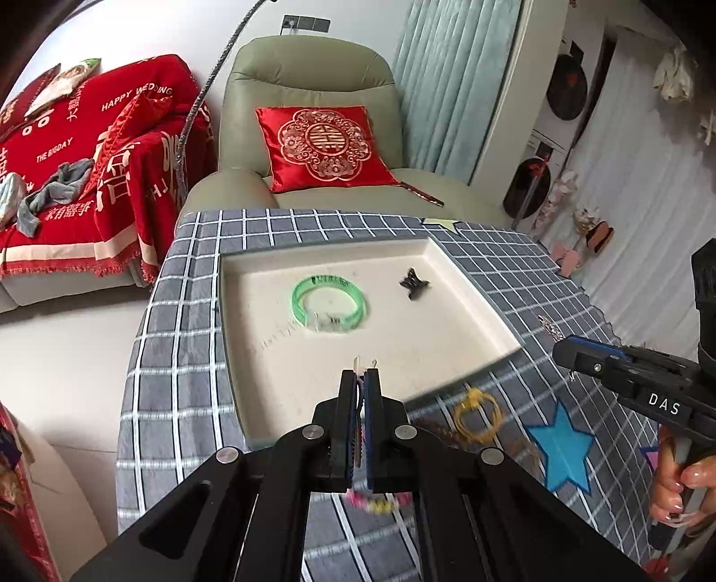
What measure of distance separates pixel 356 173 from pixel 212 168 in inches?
31.61

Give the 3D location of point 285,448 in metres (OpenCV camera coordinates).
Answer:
(-0.022, 0.041, 0.069)

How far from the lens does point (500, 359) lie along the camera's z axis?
24.9cm

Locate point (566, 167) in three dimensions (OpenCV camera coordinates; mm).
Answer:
(1575, -1065, 1486)

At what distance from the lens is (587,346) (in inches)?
5.38

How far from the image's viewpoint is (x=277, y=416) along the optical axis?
0.200 m

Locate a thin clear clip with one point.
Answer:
(364, 364)

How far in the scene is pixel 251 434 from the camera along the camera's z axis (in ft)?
0.597

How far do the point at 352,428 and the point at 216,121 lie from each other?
1.516 metres

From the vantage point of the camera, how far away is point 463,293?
348 millimetres

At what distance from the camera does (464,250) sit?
1.502ft

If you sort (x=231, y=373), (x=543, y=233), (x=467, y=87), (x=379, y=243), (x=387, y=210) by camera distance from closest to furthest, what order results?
1. (x=231, y=373)
2. (x=379, y=243)
3. (x=387, y=210)
4. (x=467, y=87)
5. (x=543, y=233)

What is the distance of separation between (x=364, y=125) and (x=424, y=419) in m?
1.004

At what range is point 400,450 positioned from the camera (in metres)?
0.074

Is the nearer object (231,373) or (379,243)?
(231,373)

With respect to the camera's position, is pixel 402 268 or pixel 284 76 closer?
pixel 402 268

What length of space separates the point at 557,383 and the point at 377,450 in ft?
1.085

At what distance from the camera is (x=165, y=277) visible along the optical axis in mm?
271
